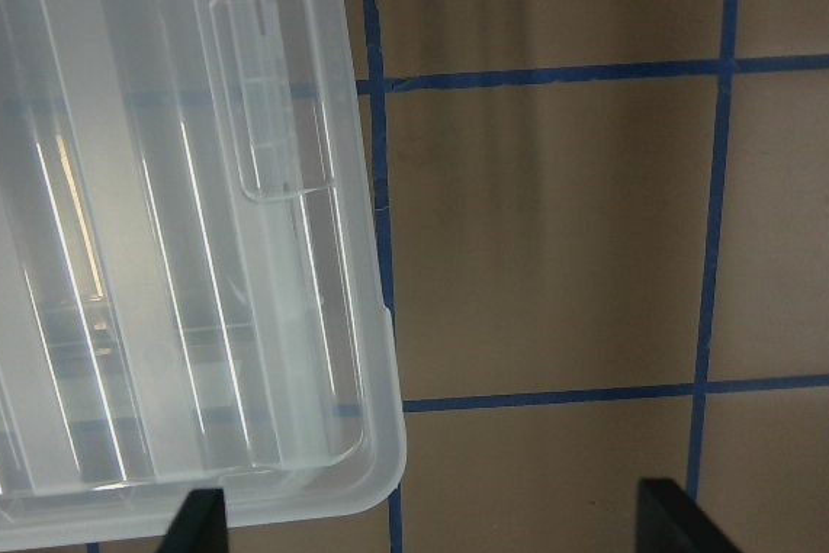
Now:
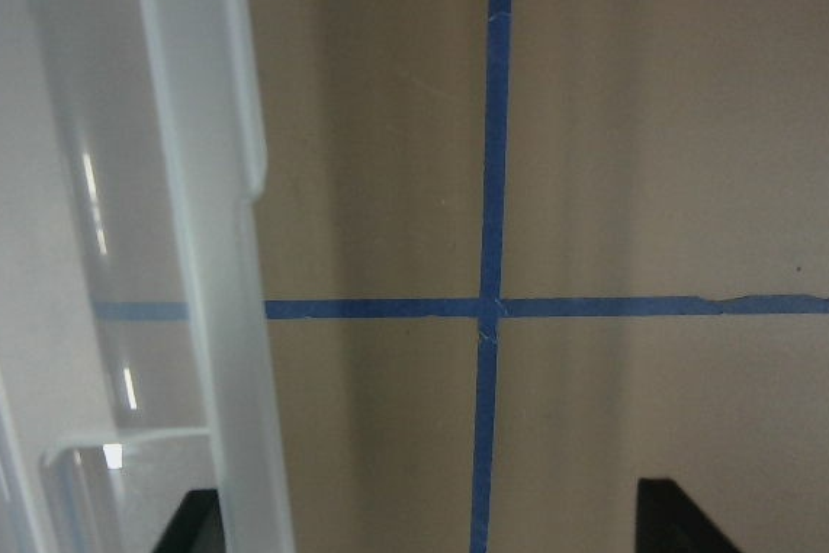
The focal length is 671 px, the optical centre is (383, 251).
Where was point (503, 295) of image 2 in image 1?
[736, 55]
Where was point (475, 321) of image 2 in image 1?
[716, 78]
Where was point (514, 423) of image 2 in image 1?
[741, 160]
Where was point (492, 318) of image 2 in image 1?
[729, 75]
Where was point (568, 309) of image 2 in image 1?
[783, 65]
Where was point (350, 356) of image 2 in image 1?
[623, 110]
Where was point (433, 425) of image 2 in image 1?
[681, 166]
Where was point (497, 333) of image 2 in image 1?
[730, 86]
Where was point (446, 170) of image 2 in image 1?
out of view
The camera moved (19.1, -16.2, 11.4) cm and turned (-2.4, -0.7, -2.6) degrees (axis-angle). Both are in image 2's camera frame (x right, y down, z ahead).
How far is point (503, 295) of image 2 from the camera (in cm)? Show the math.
In image 1: (736, 55)
Lens distortion: small
With the camera's turn undone = (736, 55) rotated by (2.4, 0.7, 2.6) degrees = (761, 40)
Disparity in x = 761 - 503 = 258 px
Pixels from centre = 761 - 383 = 378 px
Depth = (focal length × move right - pixels from centre × move ahead) / disparity = (671 × 19.1 - 378 × 11.4) / 258 = (12816.1 - 4309.2) / 258 = 8506.9 / 258 = 33.0 cm
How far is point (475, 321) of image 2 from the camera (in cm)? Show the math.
In image 1: (716, 78)
Lens distortion: small
With the camera's turn undone = (716, 78) rotated by (2.4, 0.7, 2.6) degrees = (738, 62)
Disparity in x = 738 - 475 = 263 px
Pixels from centre = 738 - 383 = 355 px
Depth = (focal length × move right - pixels from centre × move ahead) / disparity = (671 × 19.1 - 355 × 11.4) / 263 = (12816.1 - 4047) / 263 = 8769.1 / 263 = 33.3 cm
